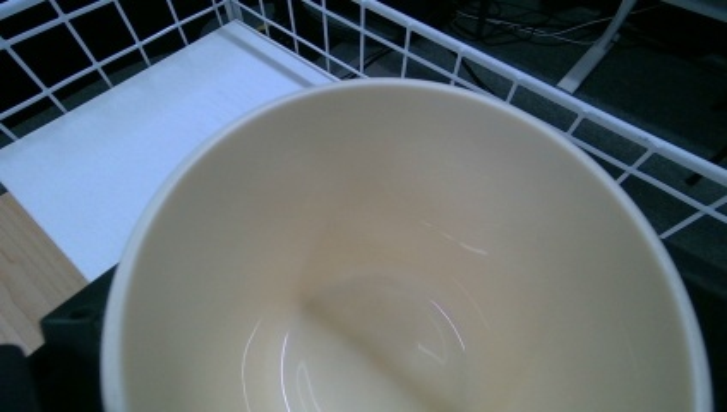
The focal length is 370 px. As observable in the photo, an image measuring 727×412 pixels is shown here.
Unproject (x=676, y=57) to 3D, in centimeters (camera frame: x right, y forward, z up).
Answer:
(135.1, 159.6, 63.8)

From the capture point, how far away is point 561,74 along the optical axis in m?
1.52

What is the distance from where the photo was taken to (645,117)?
1.40 meters

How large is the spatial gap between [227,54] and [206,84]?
0.089 feet

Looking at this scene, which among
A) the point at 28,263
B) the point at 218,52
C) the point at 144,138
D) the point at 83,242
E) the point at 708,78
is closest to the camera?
the point at 83,242

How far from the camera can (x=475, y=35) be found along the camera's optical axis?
1649mm

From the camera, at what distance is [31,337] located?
32.3cm

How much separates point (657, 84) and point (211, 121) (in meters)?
1.88

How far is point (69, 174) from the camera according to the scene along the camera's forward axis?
0.550 ft

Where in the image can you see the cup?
[412, 258]

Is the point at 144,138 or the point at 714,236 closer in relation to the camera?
the point at 144,138

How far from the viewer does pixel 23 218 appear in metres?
0.38

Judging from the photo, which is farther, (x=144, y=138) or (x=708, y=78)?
(x=708, y=78)

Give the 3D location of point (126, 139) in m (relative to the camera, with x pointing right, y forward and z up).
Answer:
(-0.114, 0.179, 0.032)

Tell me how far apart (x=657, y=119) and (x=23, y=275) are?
181.9 centimetres

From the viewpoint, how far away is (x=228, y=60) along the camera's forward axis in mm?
212

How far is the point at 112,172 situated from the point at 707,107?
1.96 m

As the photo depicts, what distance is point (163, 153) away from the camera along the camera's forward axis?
17.4 cm
